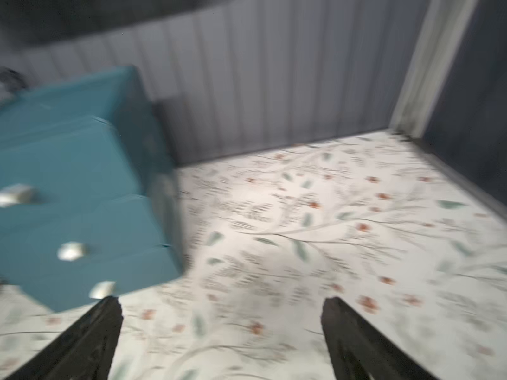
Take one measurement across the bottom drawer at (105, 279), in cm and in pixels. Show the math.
Actual span ≈ 18.3 cm
Opposite edges: (34, 298), (178, 260)
Span in the image = √((178 − 34)² + (298 − 260)²) = 149 px
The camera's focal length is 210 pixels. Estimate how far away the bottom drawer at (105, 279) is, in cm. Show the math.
Distance = focal length × actual span / span in the image = 210 × 18.3 / 149 = 25.8 cm
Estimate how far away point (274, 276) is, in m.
0.284
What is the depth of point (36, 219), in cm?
19.5
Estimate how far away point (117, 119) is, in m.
0.177
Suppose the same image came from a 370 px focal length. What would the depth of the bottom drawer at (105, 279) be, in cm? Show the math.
Distance = focal length × actual span / span in the image = 370 × 18.3 / 149 = 45.4 cm
